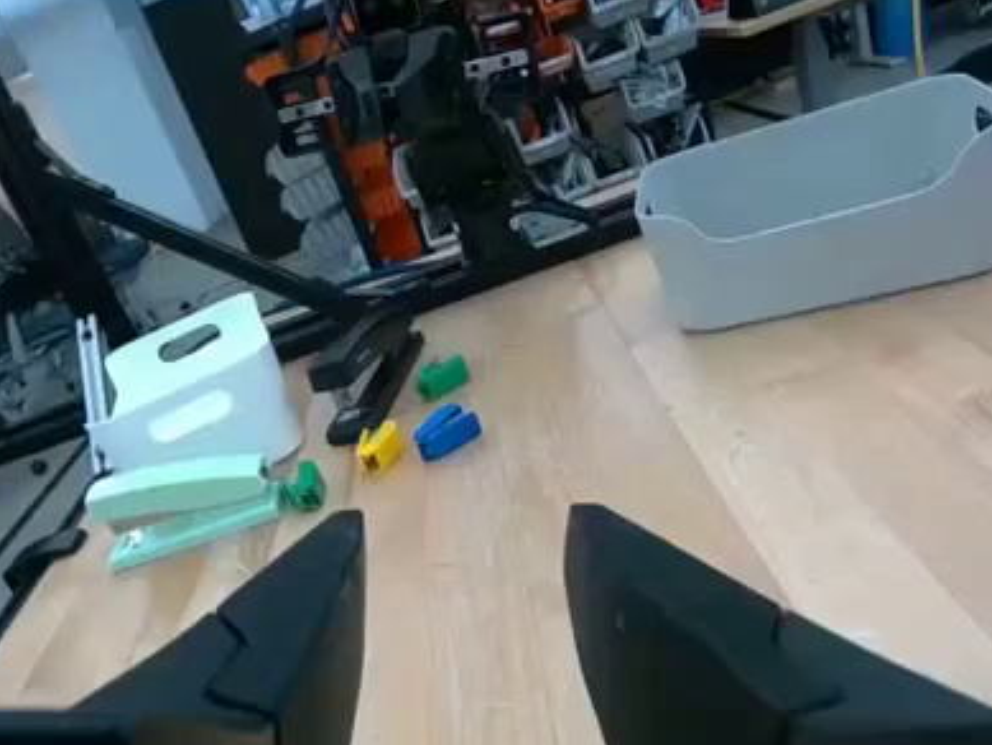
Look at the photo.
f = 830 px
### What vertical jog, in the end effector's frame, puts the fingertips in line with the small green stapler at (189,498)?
17.8 centimeters down

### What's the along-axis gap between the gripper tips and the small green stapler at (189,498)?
about 35.4 centimeters

